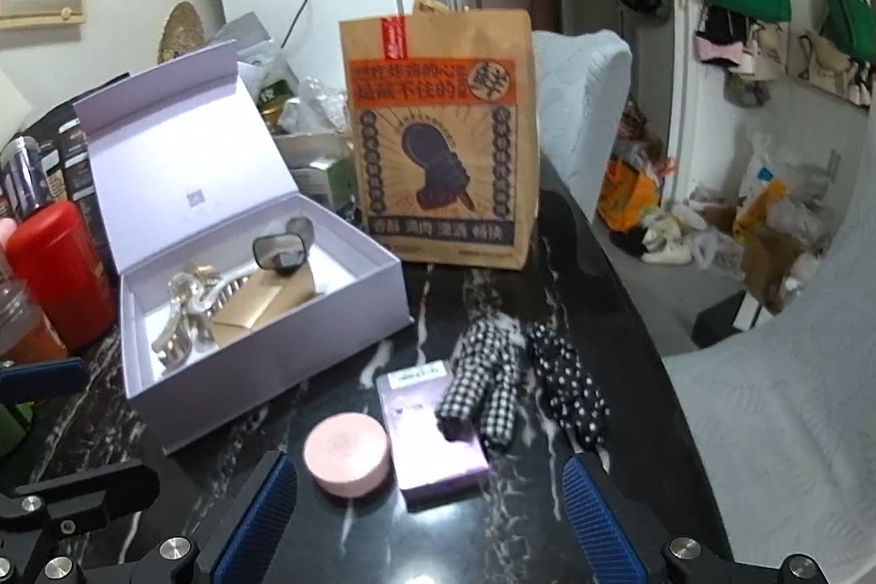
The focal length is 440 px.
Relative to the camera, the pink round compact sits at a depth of 245 millimeters.
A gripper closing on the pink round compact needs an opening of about 49 millimeters.
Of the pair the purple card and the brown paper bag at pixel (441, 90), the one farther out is the brown paper bag.
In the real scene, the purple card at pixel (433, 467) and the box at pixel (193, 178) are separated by 416 millimeters, point to point.
